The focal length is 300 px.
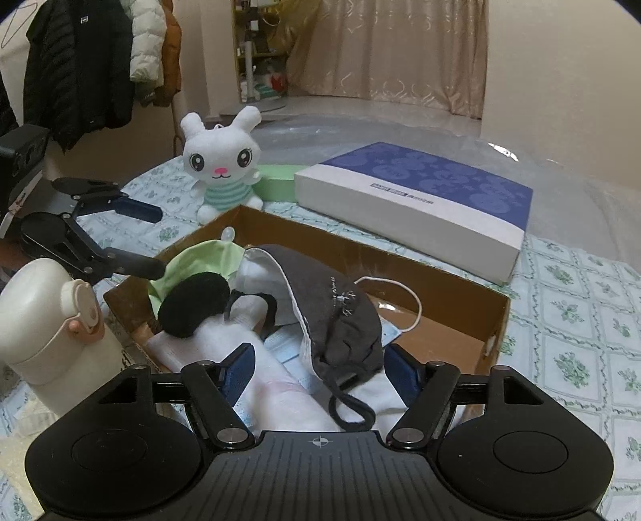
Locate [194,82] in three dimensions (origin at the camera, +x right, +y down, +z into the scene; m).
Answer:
(-0.732, -1.133, 1.364)

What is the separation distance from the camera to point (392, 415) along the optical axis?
20.0 centimetres

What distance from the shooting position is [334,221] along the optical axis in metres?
0.459

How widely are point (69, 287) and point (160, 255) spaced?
0.212 m

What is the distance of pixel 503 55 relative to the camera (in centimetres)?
68.6

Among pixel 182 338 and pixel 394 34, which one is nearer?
pixel 182 338

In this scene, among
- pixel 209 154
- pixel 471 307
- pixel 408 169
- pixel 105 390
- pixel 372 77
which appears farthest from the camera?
pixel 372 77

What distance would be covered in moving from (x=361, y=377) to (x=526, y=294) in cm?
24.7

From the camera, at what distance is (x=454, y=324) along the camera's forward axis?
0.909ft

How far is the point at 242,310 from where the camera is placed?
0.273 m

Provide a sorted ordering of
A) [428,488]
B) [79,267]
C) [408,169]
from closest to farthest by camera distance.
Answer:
[428,488] < [79,267] < [408,169]

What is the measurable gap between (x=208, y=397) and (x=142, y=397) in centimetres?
2.0

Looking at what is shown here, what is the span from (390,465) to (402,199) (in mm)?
371

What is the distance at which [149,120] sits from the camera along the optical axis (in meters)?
1.221

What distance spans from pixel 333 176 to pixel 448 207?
0.612ft

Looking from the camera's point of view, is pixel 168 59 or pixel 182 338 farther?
pixel 168 59

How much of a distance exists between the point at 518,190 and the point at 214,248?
49.2cm

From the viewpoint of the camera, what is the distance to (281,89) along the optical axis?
1.839 m

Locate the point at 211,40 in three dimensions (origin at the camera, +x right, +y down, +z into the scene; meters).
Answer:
(-0.626, -1.362, 1.237)

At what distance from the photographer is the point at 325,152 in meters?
0.711

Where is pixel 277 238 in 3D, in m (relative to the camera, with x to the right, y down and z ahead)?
(-0.054, -0.047, 0.367)

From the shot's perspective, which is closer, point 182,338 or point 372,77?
point 182,338

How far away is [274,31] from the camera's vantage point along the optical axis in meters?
1.461
